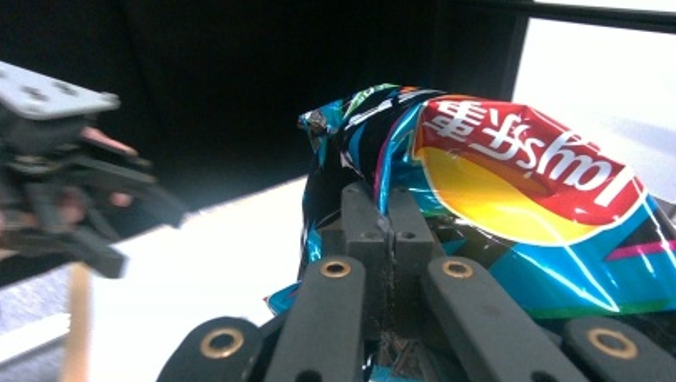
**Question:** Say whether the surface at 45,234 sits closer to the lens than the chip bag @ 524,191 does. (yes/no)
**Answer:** No.

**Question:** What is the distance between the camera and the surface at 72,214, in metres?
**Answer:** 0.278 metres.

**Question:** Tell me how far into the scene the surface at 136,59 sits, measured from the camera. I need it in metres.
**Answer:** 1.044 metres.

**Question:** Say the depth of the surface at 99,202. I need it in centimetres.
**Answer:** 31.5 centimetres.

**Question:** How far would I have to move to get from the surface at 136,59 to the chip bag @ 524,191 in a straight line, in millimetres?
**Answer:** 1192 millimetres.

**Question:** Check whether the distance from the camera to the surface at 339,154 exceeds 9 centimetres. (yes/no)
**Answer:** Yes.

